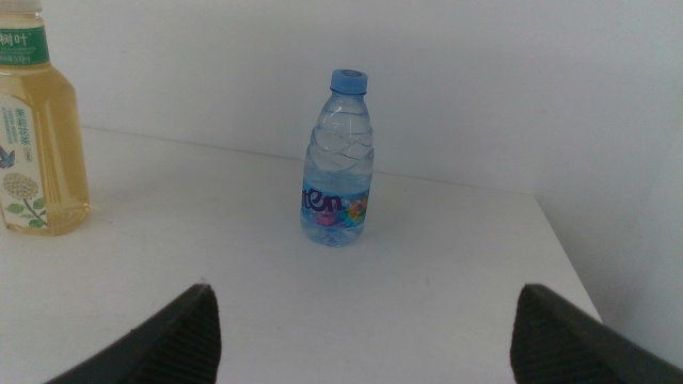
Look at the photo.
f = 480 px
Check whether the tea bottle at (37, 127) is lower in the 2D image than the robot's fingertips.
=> No.
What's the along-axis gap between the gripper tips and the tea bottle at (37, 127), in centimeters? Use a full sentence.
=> In the pointing direction, the distance still to close between the jaws and the tea bottle at (37, 127) is 28 cm.
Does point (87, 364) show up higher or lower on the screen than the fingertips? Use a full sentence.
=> In the camera image, point (87, 364) appears lower than the fingertips.
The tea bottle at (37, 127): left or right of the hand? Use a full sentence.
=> The side of the gripper that the tea bottle at (37, 127) is on is the left.
